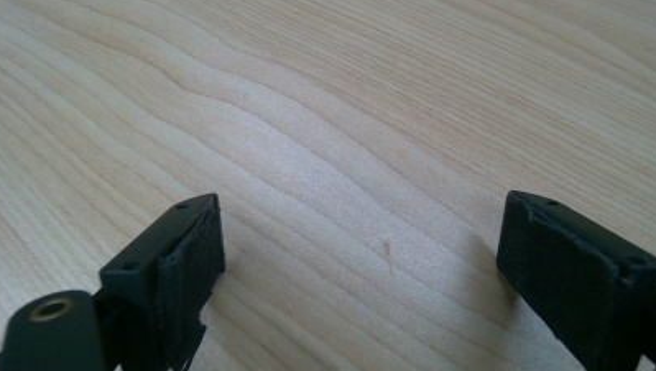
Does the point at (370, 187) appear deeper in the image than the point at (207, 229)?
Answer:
yes
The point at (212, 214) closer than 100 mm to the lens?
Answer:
yes
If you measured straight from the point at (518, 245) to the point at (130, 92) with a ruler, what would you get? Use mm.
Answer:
138
